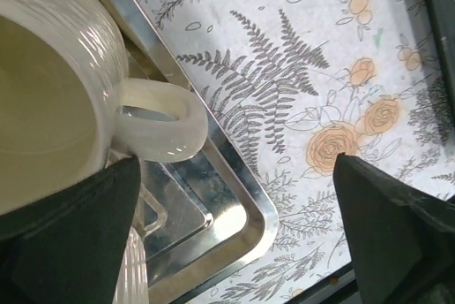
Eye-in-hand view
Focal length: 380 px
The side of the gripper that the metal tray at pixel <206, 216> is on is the left.
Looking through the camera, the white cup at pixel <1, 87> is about 0.188 metres away.
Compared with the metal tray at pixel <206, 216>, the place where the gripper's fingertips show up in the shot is higher.
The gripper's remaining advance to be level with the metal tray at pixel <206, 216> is 0.033 metres.
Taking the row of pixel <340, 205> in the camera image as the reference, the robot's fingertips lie above it.
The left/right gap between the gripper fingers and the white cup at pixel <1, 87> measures 0.119 metres to the left.
